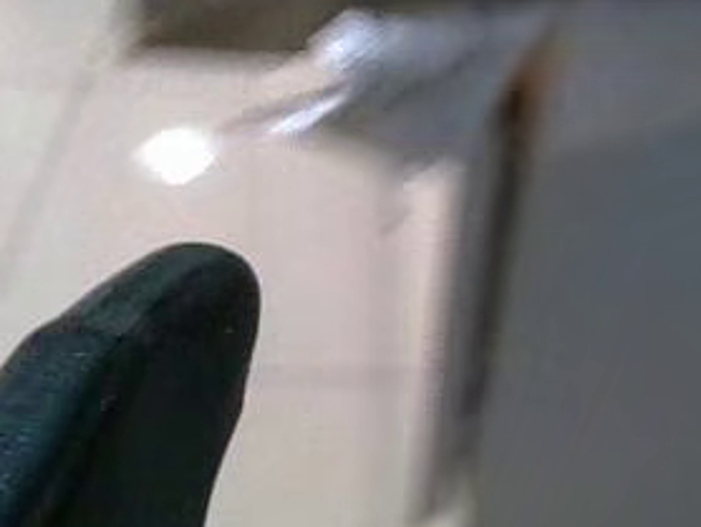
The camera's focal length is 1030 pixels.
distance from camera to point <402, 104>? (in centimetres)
Approximately 30.6cm.
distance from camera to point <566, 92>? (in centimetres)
Approximately 35.2cm.
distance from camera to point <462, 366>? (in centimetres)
Approximately 48.5cm.
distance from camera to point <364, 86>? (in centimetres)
Approximately 29.4cm.
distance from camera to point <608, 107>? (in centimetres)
Approximately 35.8cm.
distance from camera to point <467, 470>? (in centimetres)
Approximately 53.1cm.
